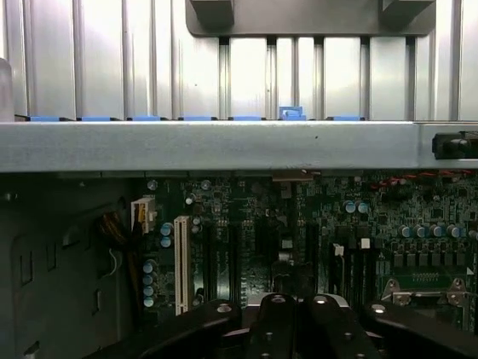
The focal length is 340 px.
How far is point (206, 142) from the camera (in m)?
0.115
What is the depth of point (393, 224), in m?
0.273
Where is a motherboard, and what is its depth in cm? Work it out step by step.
Pixel: (396, 236)
Opposite edges: (143, 250), (477, 250)
Size in pixels = 477 - 143 = 334 px
Actual size ≈ 27.3 cm
Distance from the camera = focal length × actual size / size in pixels = 340 × 27.3 / 334 = 27.8 cm
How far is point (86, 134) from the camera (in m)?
0.113
